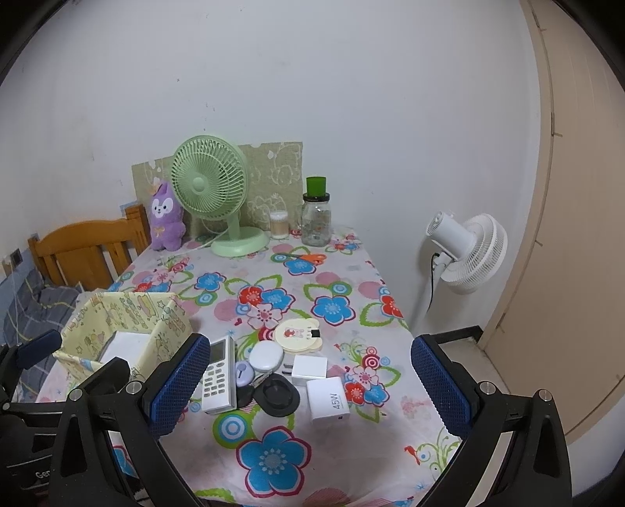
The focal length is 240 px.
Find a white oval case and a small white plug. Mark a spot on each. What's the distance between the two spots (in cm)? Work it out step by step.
White oval case: at (266, 357), depth ≈ 32.1 cm
Small white plug: at (308, 367), depth ≈ 29.9 cm
Gap across the image ≈ 5.9 cm
Depth gap = 32.1 − 29.9 = 2.2 cm
Straight-line distance = √(gap across the image² + depth gap²) = √(5.9² + 2.2²) = 6.3 cm
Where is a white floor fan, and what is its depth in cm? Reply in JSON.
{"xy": [464, 254], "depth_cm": 64.5}
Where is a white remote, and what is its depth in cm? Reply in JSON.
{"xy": [219, 376], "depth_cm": 27.6}
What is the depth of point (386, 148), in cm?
66.2
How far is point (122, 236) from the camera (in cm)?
68.2
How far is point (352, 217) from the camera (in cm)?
77.8
